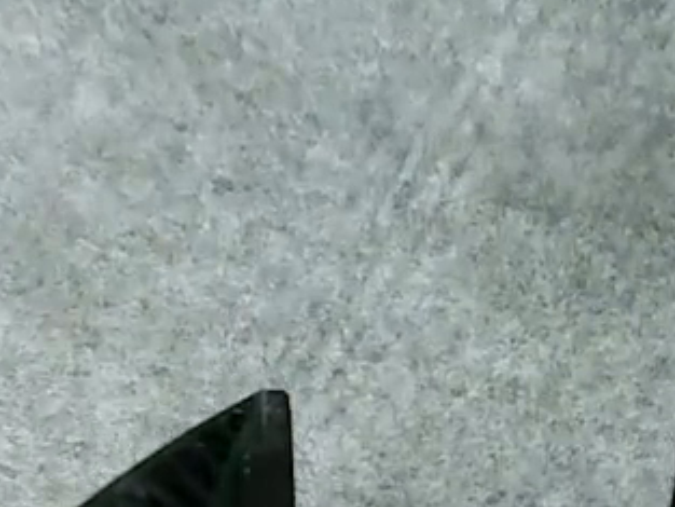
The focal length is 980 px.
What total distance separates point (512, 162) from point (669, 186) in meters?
0.03

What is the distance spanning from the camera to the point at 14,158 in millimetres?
206

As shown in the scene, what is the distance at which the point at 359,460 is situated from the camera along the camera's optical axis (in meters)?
0.23

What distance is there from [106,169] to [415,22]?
7.1cm

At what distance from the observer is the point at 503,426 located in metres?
0.22

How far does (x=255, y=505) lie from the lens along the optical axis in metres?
0.12

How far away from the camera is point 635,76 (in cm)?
19.7

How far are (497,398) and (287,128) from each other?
0.08 meters

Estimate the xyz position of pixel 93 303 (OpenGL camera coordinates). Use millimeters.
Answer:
(-54, -11, -216)

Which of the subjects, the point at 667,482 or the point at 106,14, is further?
the point at 667,482

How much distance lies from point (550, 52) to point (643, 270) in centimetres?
5.1

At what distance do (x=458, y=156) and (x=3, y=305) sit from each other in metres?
0.10

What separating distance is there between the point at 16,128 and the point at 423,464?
0.382 ft

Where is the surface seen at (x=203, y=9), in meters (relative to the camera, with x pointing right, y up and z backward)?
(-0.027, 0.048, -0.195)

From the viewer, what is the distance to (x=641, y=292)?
21.1 cm

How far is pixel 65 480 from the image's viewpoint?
0.759ft

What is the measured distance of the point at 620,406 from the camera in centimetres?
21.9

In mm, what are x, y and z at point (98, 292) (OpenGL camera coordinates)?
(-53, -9, -216)

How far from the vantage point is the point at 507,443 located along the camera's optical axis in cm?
22.3

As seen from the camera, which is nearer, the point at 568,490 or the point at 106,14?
the point at 106,14
